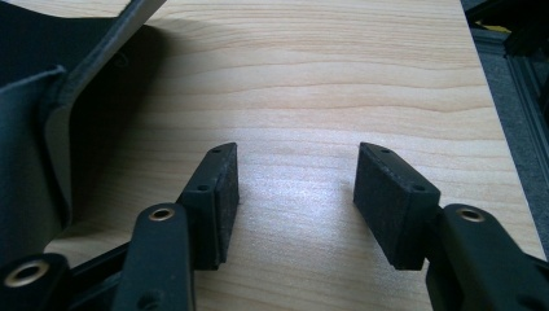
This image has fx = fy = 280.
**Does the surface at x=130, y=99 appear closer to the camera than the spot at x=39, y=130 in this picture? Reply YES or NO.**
NO.

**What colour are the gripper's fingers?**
The gripper's fingers are black.

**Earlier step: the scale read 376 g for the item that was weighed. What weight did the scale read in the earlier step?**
The scale read 376 g.

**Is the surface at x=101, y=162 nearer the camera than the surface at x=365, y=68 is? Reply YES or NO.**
YES.

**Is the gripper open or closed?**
It is open.

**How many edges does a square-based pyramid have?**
A square-based pyramid has eight edges.

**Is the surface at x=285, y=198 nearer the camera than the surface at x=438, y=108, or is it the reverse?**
The surface at x=285, y=198.

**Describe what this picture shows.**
A black two-fingered gripper is held over a pale wood-grain tabletop, with a dark grey, folded, felt-like item on the left.

